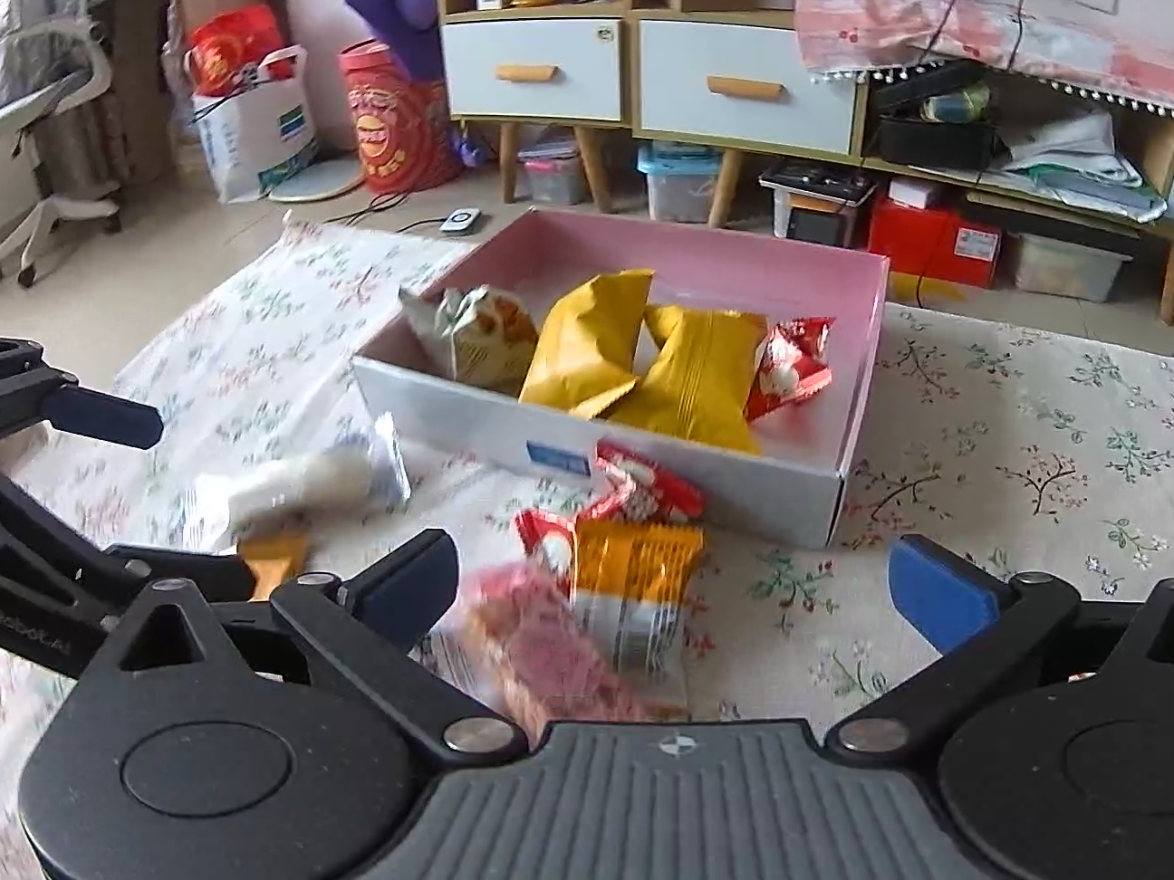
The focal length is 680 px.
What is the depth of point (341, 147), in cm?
163.8
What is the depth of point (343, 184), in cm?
147.1
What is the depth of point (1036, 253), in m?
1.047
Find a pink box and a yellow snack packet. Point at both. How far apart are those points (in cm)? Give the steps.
Pink box: pixel (785, 495), depth ~ 26.8 cm
Yellow snack packet: pixel (579, 372), depth ~ 31.1 cm
Offset in the image plane ~ 10.3 cm
Depth offset = 31.1 - 26.8 = 4.3 cm
Total distance = sqrt(offset in the image plane**2 + depth offset**2) = sqrt(10.3**2 + 4.3**2) = 11.2 cm
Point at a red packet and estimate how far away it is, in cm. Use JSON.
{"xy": [795, 372], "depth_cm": 33.6}
